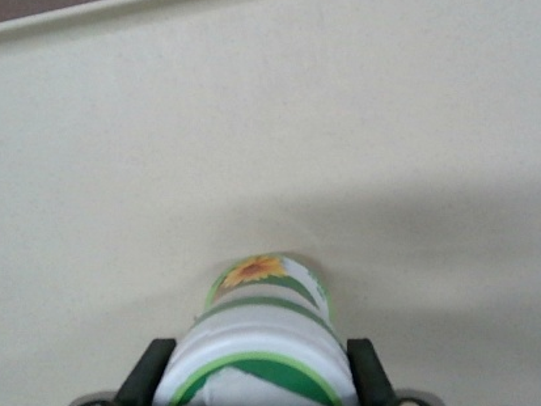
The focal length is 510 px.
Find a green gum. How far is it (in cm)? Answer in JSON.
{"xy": [260, 326], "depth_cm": 12.5}
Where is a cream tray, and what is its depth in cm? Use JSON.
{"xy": [460, 130], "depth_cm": 20.7}
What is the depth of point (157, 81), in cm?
20.7
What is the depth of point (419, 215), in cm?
21.1
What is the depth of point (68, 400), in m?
0.219
